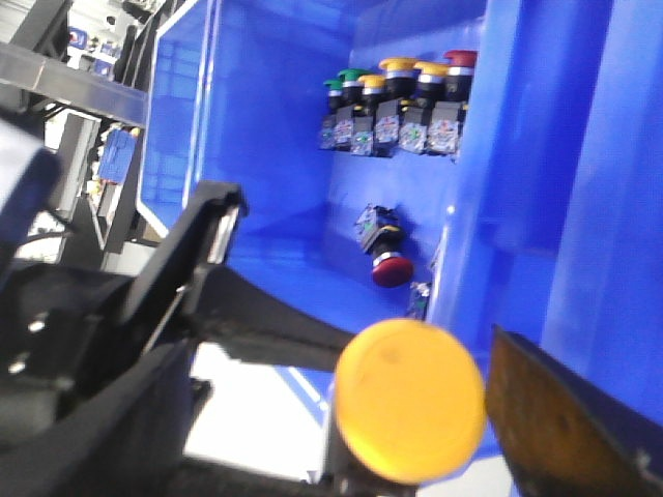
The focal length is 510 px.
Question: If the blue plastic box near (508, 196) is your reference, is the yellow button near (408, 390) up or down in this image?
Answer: Down

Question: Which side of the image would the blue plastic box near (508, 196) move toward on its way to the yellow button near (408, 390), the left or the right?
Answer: Left

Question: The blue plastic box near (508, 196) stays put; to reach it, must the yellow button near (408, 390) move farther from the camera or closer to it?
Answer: Farther

